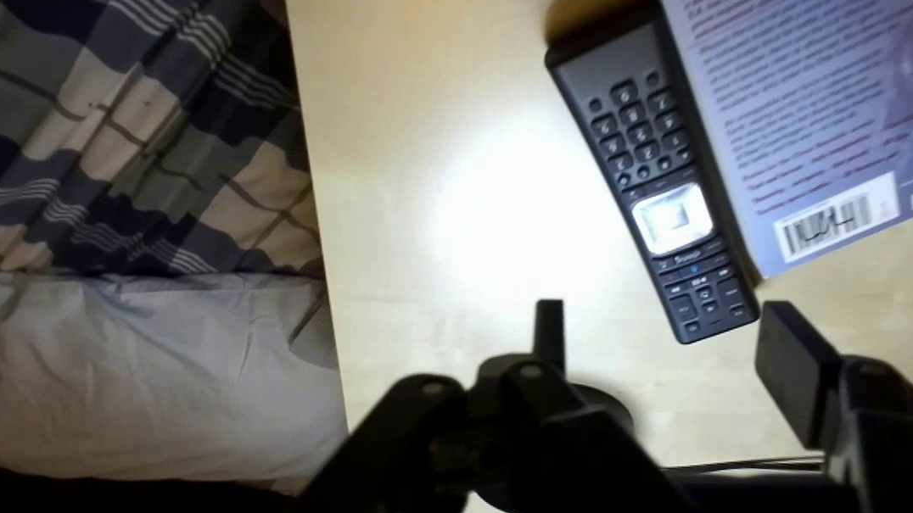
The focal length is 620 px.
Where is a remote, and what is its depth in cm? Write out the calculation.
Location: (613, 64)
Edge pixels: (614, 196), (712, 156)
Size in pixels = √((712 − 614)² + (196 − 156)²) = 106 px
True size ≈ 4.8 cm
Depth = focal length × true size ÷ size in pixels = 620 × 4.8 ÷ 106 = 28.1 cm
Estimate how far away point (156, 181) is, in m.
0.77
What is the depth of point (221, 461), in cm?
102.2
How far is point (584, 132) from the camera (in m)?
0.28
